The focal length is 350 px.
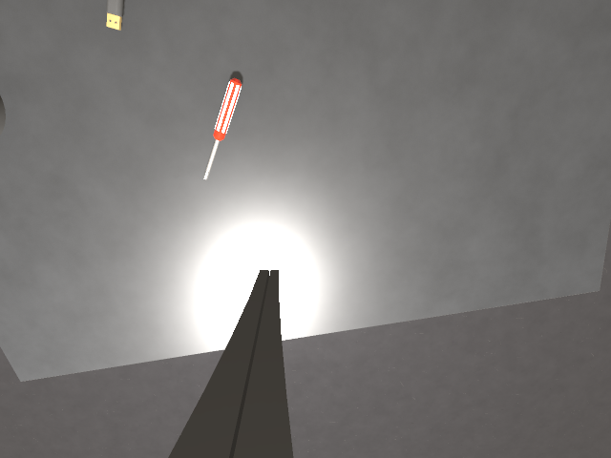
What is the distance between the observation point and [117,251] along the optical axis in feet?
1.421

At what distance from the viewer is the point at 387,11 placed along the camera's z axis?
352 mm

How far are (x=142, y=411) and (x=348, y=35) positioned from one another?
1.491m

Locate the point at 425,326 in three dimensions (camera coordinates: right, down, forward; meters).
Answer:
(0.427, 0.349, 1.247)

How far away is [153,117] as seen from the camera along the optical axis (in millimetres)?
380

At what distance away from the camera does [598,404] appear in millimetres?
1405

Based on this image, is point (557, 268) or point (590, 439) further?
point (590, 439)

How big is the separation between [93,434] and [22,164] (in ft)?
4.649

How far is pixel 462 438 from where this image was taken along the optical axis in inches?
57.02

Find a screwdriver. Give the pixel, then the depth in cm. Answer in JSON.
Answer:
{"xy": [224, 117], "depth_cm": 37.0}

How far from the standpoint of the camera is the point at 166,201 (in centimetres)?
41.3

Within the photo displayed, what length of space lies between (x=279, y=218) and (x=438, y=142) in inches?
8.07

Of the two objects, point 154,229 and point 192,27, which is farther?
point 154,229

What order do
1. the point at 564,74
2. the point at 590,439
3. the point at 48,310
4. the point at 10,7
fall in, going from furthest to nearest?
the point at 590,439
the point at 48,310
the point at 564,74
the point at 10,7

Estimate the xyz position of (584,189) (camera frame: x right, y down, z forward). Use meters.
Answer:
(0.339, -0.048, 0.425)

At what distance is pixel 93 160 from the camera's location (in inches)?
15.50

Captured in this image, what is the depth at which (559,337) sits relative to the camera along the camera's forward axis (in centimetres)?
128.3

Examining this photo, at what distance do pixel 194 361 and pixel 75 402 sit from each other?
19.46 inches
